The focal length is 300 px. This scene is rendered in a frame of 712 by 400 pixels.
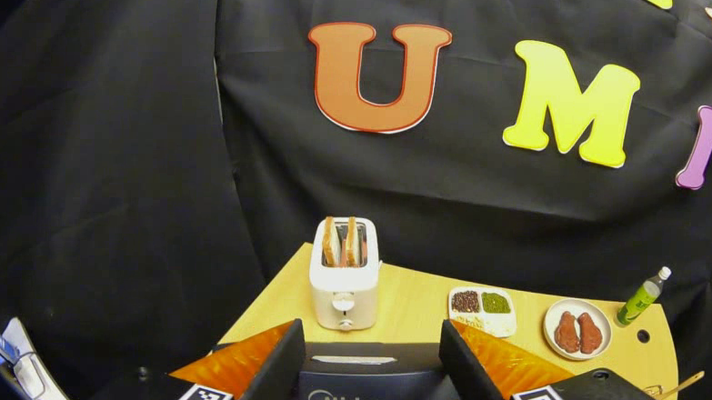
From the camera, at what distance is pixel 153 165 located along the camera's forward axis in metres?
0.58

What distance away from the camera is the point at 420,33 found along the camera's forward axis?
1.758 feet

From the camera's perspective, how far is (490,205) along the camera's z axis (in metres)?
0.65

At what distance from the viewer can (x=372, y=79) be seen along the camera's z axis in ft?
2.05

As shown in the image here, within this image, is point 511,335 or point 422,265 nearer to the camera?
point 511,335

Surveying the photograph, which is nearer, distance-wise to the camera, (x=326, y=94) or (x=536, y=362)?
(x=536, y=362)

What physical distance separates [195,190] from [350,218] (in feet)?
1.47

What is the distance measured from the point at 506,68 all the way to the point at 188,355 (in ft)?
4.30

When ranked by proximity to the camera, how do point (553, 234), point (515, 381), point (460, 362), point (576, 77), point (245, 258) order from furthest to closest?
point (245, 258)
point (553, 234)
point (576, 77)
point (460, 362)
point (515, 381)

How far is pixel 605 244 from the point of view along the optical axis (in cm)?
57.8

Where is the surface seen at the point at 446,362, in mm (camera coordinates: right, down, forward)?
(45, 97, 125)

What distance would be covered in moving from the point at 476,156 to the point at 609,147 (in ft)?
1.15

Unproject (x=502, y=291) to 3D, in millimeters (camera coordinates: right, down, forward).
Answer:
(331, 238, 571)

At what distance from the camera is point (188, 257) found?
722 millimetres

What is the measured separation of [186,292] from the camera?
728 millimetres

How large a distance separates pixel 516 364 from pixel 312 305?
1.764 feet

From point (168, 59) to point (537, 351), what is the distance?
1.10m

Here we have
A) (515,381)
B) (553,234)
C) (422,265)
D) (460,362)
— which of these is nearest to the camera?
(515,381)

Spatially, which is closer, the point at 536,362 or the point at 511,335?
the point at 536,362

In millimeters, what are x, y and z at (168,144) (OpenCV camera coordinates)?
(-469, -158, 602)

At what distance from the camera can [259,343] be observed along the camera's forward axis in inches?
4.67

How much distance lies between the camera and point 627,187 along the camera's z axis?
496mm

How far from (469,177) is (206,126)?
688 mm
